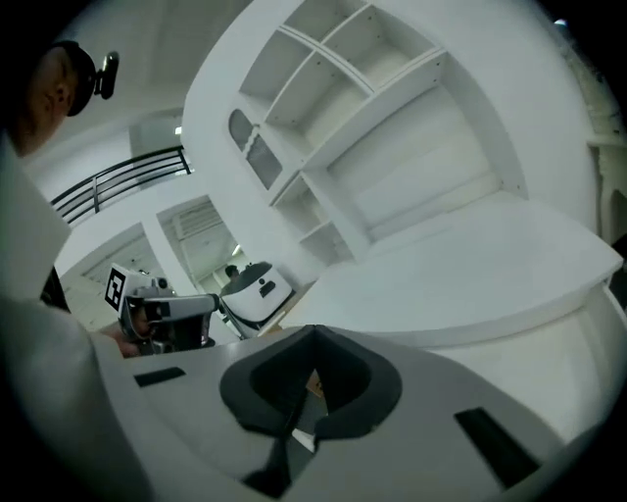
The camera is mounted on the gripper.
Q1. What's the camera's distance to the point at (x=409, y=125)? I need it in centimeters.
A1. 43.6 cm.

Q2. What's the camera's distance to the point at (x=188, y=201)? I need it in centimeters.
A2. 140.7 cm.

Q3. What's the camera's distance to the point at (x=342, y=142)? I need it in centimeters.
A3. 53.0 cm.

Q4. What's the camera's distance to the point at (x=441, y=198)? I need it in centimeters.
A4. 50.7 cm.

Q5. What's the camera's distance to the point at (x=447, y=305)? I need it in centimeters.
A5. 21.9 cm.

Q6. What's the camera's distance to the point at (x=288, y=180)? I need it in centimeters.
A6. 62.2 cm.

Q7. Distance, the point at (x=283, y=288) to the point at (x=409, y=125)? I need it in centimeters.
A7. 131.8 cm.

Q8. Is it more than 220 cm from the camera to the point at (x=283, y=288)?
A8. No.

